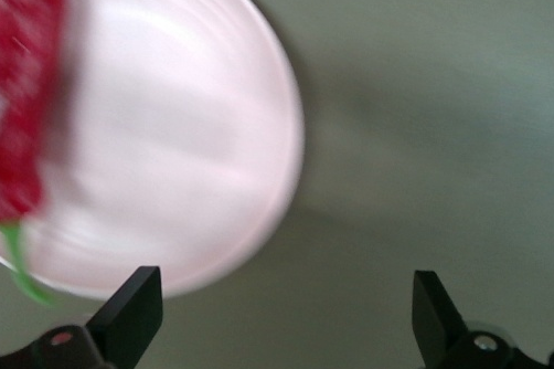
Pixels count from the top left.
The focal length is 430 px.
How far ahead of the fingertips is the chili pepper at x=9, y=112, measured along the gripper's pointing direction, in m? 0.043 metres
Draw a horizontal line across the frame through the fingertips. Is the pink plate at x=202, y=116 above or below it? Above
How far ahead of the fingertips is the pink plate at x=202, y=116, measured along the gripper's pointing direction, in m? 0.080 metres
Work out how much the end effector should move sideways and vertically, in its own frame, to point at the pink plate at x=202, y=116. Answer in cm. Left by 5.2 centimetres, then up by 6.5 centimetres
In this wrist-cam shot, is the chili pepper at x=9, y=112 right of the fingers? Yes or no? No
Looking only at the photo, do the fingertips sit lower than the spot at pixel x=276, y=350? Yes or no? No
